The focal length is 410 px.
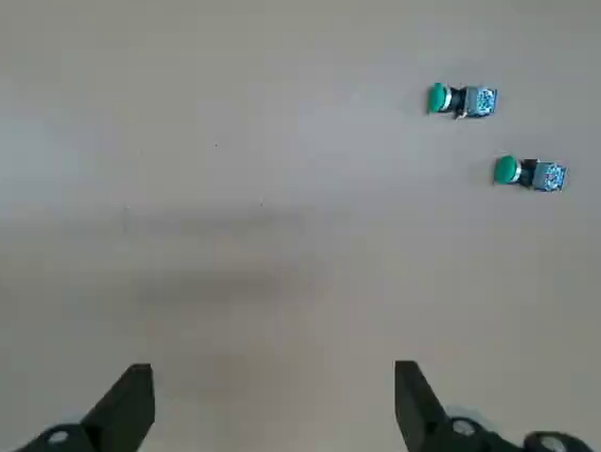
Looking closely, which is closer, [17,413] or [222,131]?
[222,131]

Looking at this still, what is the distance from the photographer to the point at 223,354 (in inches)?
23.78

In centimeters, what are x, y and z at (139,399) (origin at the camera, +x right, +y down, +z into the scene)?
(-5.1, 5.5, 13.0)

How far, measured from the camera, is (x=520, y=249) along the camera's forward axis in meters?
0.58

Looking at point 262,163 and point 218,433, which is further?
point 218,433

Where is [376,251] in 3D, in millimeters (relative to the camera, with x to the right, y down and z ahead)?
(108, 37, 580)

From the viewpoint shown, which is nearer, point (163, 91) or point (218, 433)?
point (163, 91)

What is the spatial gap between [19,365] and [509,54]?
32.49 inches

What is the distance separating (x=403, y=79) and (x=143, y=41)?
352 mm

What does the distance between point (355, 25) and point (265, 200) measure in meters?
0.26

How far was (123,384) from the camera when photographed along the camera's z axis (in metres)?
0.12

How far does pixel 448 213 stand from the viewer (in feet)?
1.88

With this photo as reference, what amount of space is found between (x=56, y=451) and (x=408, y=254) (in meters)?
0.53

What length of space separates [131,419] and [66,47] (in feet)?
1.90

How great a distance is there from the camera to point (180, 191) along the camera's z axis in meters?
0.57

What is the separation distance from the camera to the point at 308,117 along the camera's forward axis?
55.5 centimetres

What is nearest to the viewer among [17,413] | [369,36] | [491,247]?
[369,36]

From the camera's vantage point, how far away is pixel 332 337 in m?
0.60

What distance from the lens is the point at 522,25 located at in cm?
53.4

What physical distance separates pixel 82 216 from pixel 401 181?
451 mm

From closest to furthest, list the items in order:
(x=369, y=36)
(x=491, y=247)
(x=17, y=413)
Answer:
1. (x=369, y=36)
2. (x=491, y=247)
3. (x=17, y=413)

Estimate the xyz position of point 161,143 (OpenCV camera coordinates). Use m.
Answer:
(-0.191, -0.113, 0.562)

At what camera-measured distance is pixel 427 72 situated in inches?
21.41
